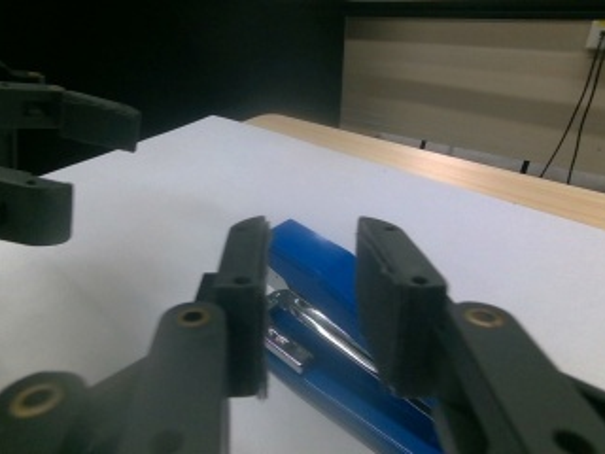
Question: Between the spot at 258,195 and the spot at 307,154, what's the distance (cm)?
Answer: 9.5 centimeters.

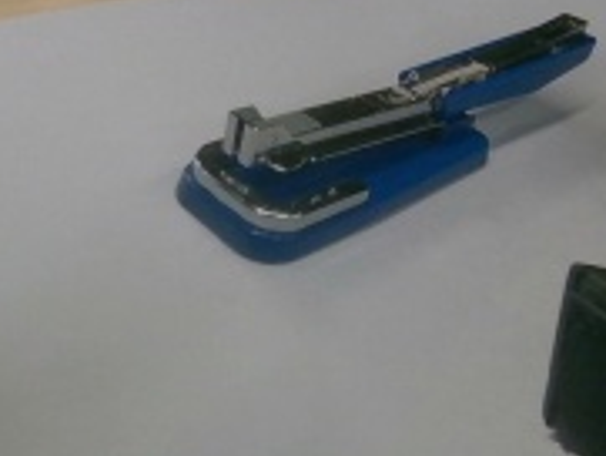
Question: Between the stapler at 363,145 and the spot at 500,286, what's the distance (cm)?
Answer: 6.9 centimeters.

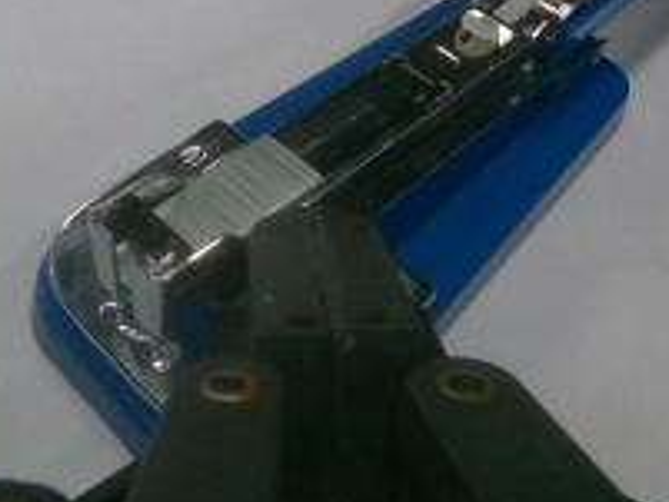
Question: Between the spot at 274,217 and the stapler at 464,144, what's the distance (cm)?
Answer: 5.5 centimeters.

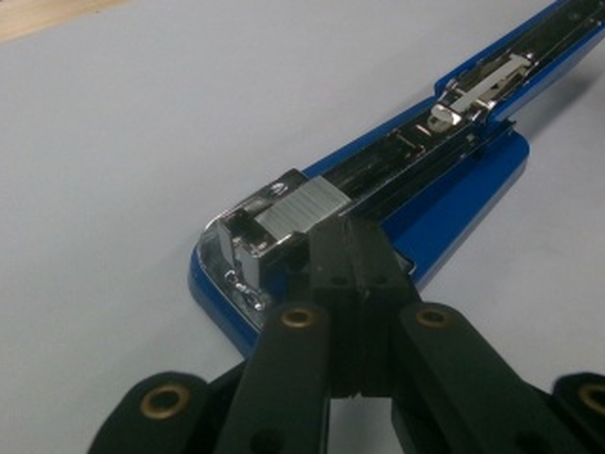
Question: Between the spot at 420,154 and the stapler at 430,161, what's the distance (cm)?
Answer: 0.6 centimeters.

